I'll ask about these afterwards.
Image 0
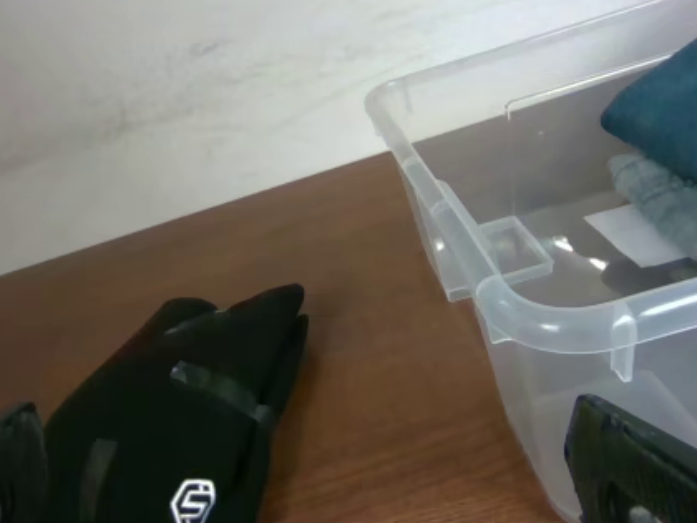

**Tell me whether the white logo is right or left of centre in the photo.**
Left

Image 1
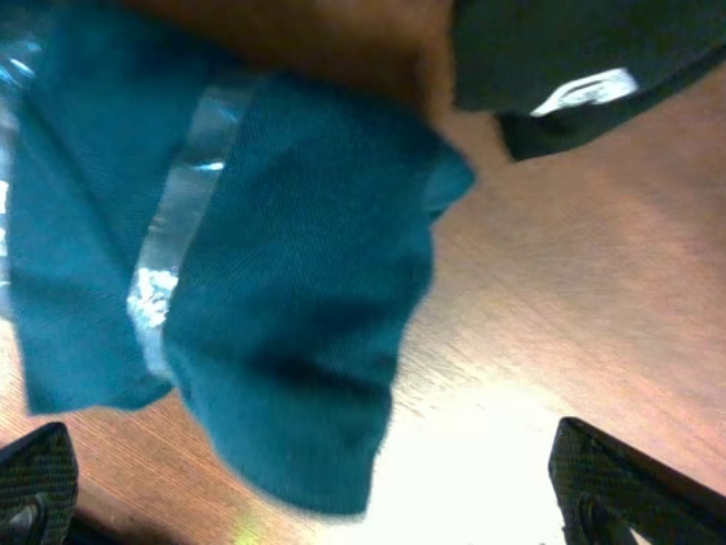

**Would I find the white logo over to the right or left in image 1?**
Right

